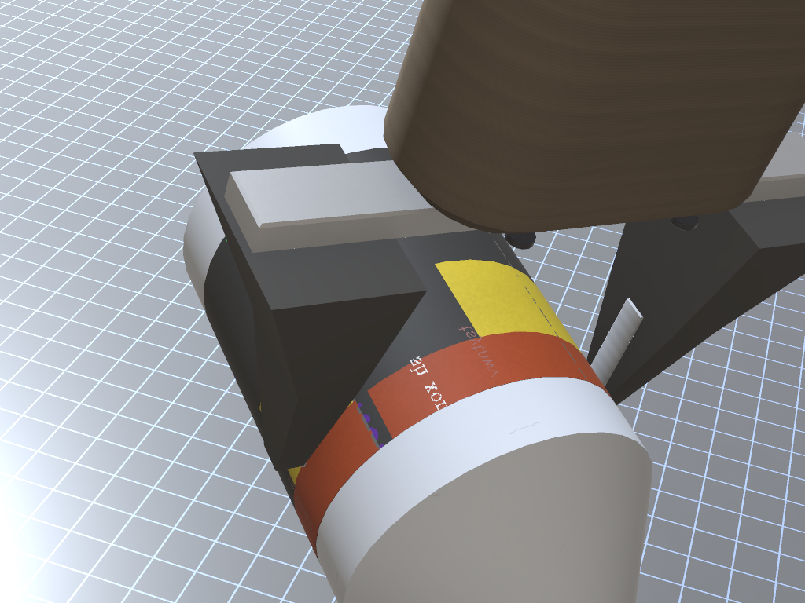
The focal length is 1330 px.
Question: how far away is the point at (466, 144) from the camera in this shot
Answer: 0.196 m

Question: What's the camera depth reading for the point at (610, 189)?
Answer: 0.206 m

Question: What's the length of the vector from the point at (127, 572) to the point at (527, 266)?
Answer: 0.347 m

